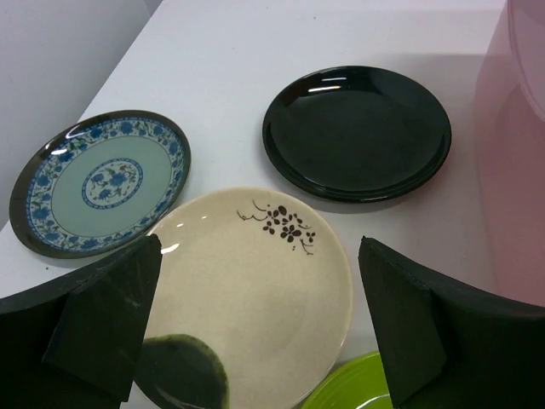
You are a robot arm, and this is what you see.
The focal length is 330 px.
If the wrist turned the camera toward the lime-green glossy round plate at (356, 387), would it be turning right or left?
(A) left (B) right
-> B
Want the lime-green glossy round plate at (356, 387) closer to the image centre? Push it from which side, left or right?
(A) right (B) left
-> A
